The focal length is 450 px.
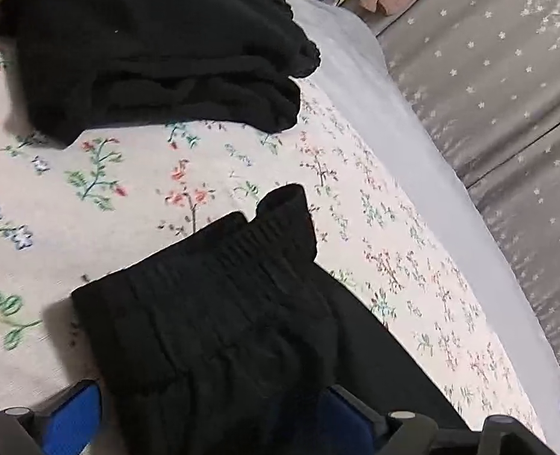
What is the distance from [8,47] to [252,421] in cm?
21.9

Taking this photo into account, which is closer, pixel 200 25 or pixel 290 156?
pixel 200 25

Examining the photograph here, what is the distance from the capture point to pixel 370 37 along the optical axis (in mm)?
1290

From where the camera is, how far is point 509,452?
77mm

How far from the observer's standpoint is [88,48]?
0.191 meters

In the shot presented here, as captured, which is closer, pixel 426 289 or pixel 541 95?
pixel 426 289

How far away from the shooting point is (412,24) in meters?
2.087

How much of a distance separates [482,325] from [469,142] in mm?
1786

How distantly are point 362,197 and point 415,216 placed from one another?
6.31 inches

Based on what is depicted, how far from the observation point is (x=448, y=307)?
0.485m

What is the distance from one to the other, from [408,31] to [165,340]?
2340mm

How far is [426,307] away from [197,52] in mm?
309

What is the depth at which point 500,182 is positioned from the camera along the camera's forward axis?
6.895 feet

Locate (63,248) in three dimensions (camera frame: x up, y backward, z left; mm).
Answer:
(-7, -163, 84)

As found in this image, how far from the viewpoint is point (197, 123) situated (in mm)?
296

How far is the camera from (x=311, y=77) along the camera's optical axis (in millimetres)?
609

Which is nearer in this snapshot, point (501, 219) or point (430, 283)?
point (430, 283)

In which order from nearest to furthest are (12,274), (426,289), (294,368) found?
(12,274) → (294,368) → (426,289)

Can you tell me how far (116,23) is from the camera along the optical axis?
0.689ft

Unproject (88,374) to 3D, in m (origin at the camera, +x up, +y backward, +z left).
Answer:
(-0.051, -0.143, 0.067)

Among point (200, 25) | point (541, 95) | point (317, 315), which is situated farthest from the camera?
point (541, 95)

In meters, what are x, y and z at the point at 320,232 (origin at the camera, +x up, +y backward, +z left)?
(-0.003, -0.340, -0.030)

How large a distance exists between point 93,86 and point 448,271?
48.9cm
